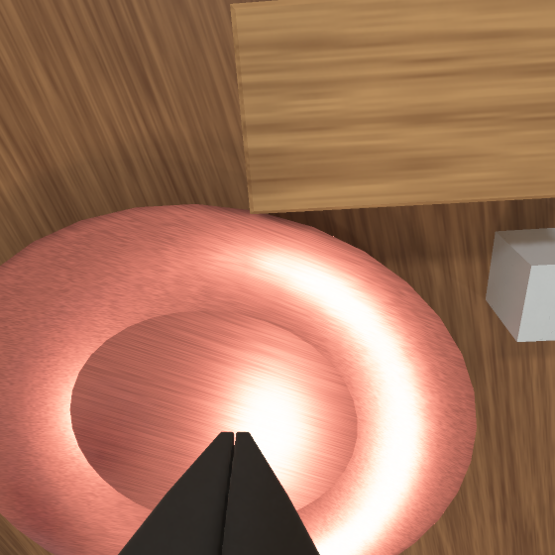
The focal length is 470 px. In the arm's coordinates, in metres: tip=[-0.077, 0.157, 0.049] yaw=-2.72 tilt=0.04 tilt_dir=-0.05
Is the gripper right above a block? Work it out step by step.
Block: at (394, 102)
Spot straight below the gripper: (253, 298)
Offset right in the picture ≈ 0.043 m
Offset up in the picture ≈ 0.088 m
Picture right, in the arm's axes = (cos(yaw), sin(yaw)) = (cos(-2.72), sin(-2.72)) = (-0.912, -0.409)
Picture up, in the arm's axes = (-sin(yaw), cos(yaw)) = (0.409, -0.912)
Move = offset right × picture right + offset up × picture up = 0.043 × (-0.912, -0.409) + 0.088 × (0.409, -0.912) = (-0.003, -0.098) m
New position = tip + move = (-0.077, 0.157) + (-0.003, -0.098) = (-0.080, 0.059) m
Length of the move = √((-0.003)² + (-0.098)²) = 0.098 m
Lined up (within 0.02 m)? 0.098 ≥ 0.02, so no
